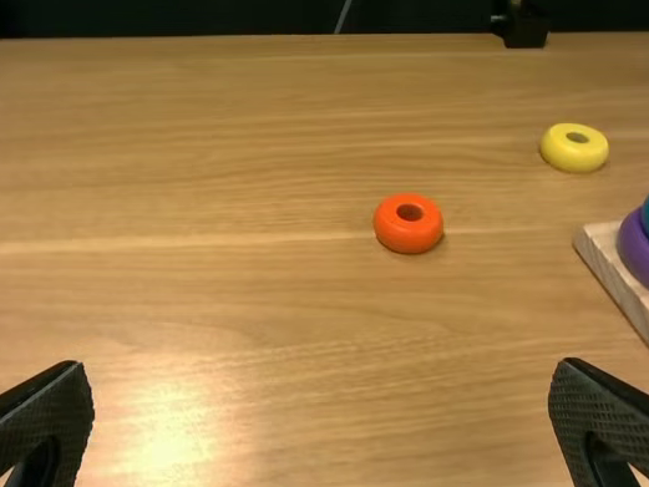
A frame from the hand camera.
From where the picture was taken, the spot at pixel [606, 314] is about twenty-seven centimetres away.
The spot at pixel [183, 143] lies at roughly thirty-nine centimetres from the camera.
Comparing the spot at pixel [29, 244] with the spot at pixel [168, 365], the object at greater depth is the spot at pixel [29, 244].
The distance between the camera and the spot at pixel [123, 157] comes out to thirty-eight centimetres.
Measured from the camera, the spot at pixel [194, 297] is twenty-eight centimetres away.
